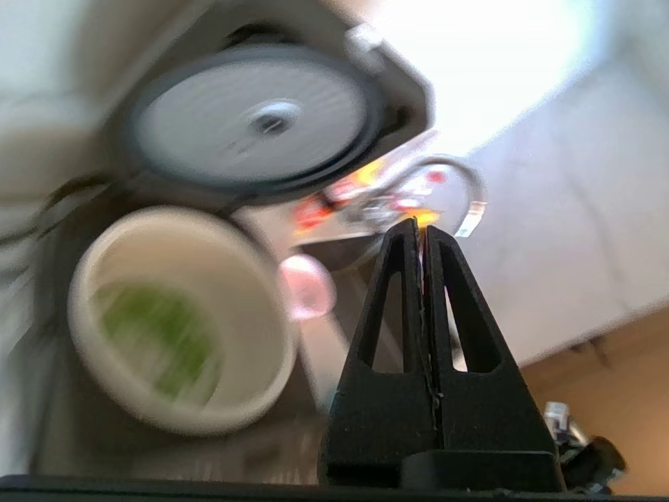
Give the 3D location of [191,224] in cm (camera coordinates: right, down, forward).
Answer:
(-16.4, -3.0, 54.2)

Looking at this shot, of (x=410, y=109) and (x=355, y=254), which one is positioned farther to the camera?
(x=355, y=254)

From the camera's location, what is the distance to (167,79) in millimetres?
386

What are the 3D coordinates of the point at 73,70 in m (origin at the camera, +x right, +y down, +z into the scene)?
(-0.256, -0.178, 0.471)

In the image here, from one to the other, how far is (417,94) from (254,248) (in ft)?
0.941

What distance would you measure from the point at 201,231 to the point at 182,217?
0.083 ft

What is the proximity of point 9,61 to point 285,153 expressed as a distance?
0.849ft

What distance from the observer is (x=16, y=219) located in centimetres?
56.4

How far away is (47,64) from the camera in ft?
1.483

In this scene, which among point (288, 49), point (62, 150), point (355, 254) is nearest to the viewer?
point (288, 49)

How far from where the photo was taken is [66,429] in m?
0.394

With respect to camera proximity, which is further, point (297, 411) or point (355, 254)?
point (355, 254)

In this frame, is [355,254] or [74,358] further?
[355,254]

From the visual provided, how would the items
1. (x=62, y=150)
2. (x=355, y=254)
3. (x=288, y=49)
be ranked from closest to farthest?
(x=288, y=49), (x=62, y=150), (x=355, y=254)

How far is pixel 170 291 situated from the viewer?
0.591 m

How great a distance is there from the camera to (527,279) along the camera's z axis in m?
0.909

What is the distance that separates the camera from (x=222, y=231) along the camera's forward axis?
57.7 centimetres

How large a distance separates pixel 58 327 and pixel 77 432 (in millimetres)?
103

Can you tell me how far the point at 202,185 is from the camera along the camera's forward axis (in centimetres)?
53.0

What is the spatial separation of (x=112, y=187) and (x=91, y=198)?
2.6 centimetres

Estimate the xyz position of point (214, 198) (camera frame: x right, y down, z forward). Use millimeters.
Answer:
(-142, -63, 558)

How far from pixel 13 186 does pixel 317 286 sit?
0.508 m

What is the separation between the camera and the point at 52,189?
57.5 cm
